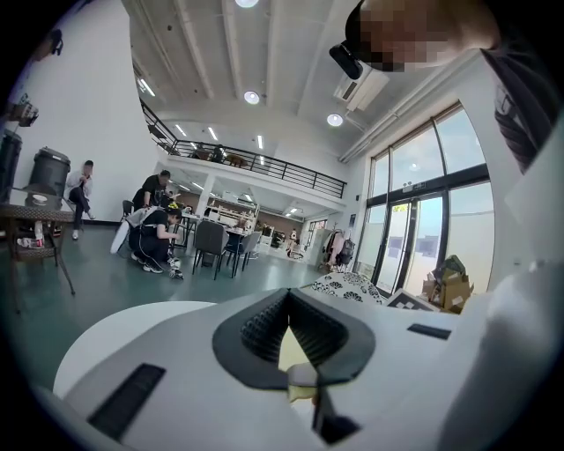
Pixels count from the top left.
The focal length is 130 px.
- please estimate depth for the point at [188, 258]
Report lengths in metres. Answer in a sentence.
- The distance between the lens and the point at [188, 258] is 2.05m.
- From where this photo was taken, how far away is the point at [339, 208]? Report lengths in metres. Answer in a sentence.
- The point at [339, 208] is at a depth of 4.94m.
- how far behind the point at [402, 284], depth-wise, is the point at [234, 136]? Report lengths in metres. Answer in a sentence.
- Along the optical axis, the point at [234, 136] is offset behind the point at [402, 284] by 4.15m.
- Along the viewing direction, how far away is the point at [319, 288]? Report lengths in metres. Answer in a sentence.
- By my estimate, the point at [319, 288] is 0.65m from the camera.
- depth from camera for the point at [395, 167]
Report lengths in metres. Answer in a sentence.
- The camera sees the point at [395, 167] at a depth of 2.98m.
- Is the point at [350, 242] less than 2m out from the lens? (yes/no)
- No
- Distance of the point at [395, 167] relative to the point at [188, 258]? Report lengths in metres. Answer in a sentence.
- The distance from the point at [188, 258] to the point at [395, 167] is 5.47m.
